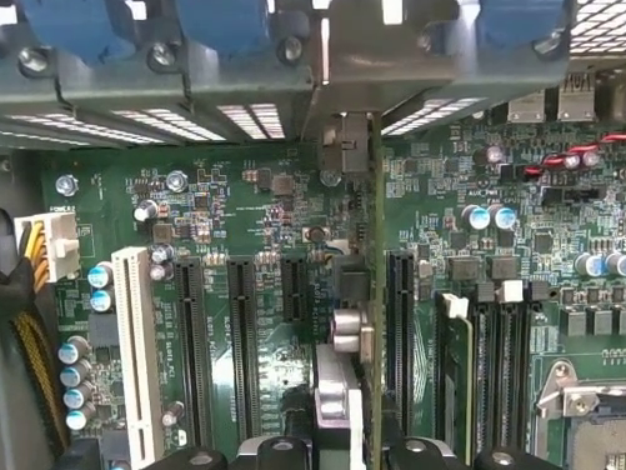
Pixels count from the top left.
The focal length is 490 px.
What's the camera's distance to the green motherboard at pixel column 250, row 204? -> about 0.191 m
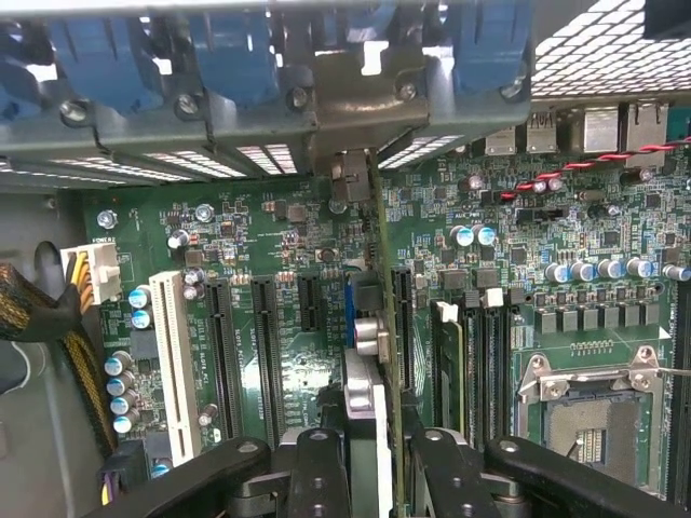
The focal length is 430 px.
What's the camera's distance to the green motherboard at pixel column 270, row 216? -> about 0.190 m
